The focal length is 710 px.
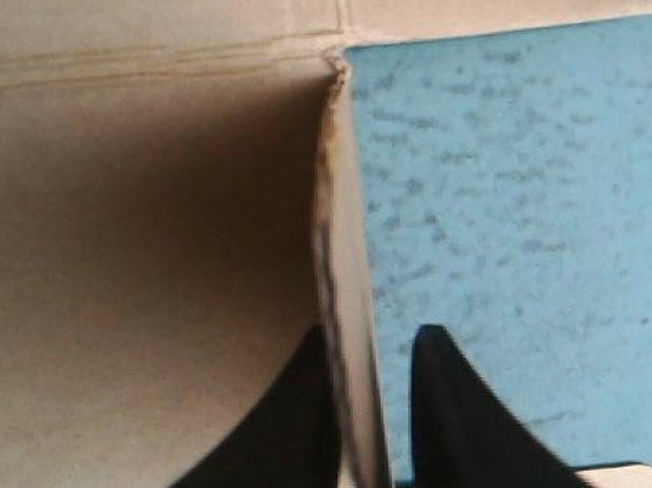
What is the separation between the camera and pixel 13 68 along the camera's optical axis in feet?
0.400

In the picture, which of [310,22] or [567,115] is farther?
[567,115]

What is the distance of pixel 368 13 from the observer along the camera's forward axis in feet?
0.494

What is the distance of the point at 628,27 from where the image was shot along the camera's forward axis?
19.0cm

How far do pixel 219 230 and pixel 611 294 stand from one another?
121 millimetres

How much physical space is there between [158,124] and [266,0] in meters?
0.033

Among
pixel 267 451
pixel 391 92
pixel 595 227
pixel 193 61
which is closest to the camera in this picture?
pixel 267 451

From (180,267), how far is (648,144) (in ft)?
0.460

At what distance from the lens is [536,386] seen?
0.641ft

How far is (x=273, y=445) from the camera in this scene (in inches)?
3.32

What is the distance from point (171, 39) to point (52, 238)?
0.138 ft

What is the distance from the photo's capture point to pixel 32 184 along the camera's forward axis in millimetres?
126

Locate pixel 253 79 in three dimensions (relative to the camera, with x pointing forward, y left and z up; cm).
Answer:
(14.0, 1.4, 3.3)

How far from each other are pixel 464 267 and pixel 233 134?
0.070 m

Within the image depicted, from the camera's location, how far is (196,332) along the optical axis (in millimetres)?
145

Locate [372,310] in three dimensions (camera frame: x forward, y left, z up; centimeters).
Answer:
(16.2, -1.1, -1.5)

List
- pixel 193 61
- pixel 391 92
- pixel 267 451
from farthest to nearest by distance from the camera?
1. pixel 391 92
2. pixel 193 61
3. pixel 267 451

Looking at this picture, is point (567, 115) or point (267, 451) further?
point (567, 115)

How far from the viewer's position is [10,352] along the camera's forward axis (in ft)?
0.428

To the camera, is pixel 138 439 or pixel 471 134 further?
pixel 471 134

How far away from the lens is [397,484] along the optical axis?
0.584ft

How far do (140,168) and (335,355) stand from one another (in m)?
0.054

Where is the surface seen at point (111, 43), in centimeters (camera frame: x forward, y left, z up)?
(12.8, 3.8, 3.6)
